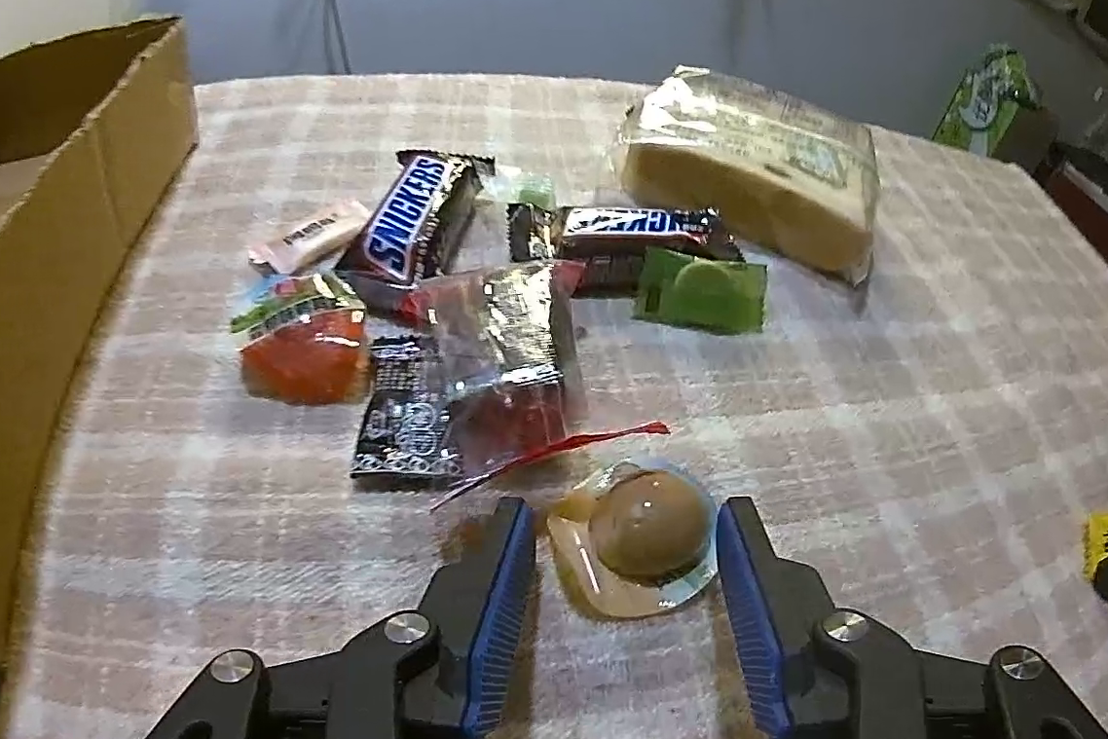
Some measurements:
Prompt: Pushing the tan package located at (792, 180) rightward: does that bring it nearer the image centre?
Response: no

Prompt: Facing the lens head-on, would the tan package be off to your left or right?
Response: left

